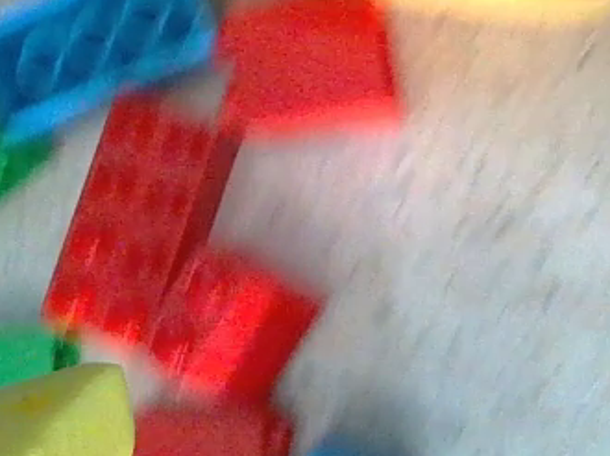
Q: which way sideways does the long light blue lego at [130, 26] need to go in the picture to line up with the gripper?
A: right
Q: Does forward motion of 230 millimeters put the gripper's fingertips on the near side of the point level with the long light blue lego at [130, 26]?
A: no
